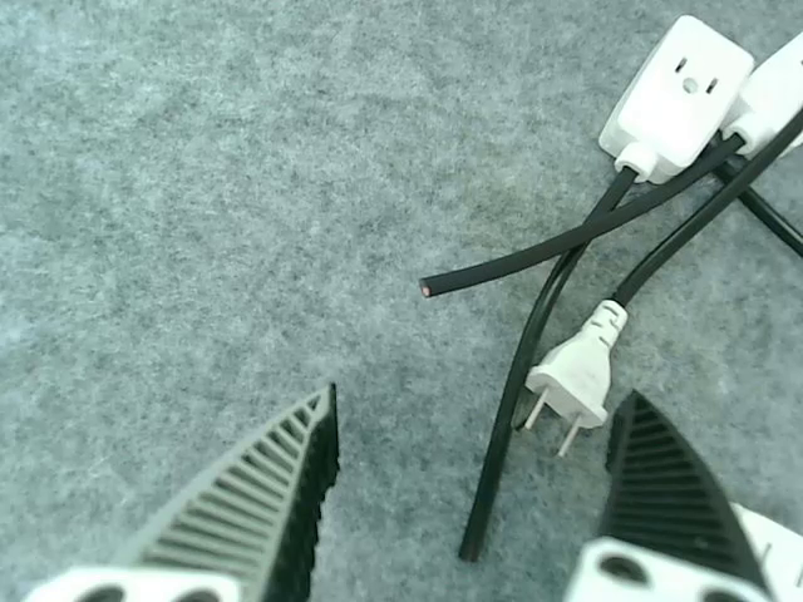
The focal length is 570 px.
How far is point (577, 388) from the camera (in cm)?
14.4
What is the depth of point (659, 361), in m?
0.162
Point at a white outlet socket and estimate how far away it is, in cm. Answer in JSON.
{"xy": [678, 94], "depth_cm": 15.8}
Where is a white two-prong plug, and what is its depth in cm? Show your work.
Position in the image: (571, 380)
Endpoints: (542, 359), (610, 372)
Span in pixels = sqrt((610 - 542)^2 + (372 - 359)^2) = 69 px
Real span: about 1.8 cm
Distance = focal length * real span / span in pixels = 570 * 1.8 / 69 = 14.9 cm
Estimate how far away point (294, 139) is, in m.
0.154
